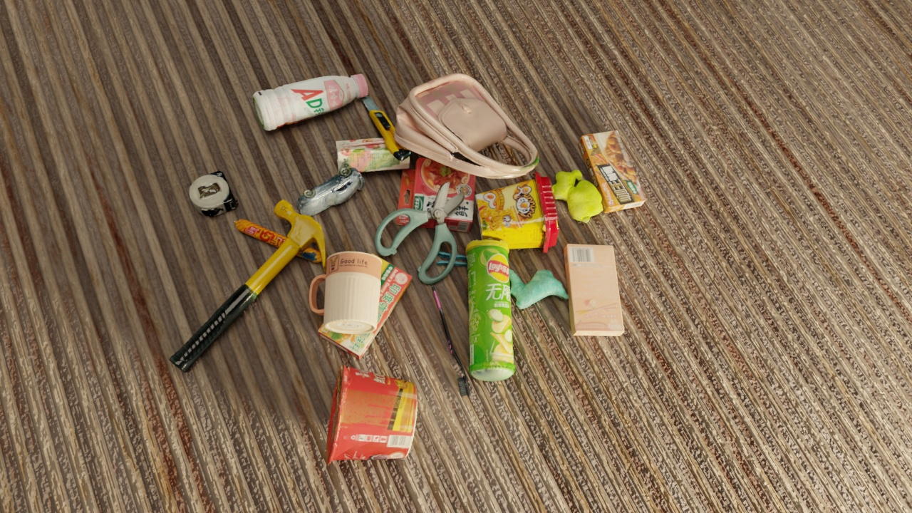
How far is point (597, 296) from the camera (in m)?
1.08
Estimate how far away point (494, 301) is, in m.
1.00
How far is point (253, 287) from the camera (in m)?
0.99
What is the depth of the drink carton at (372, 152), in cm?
112.3
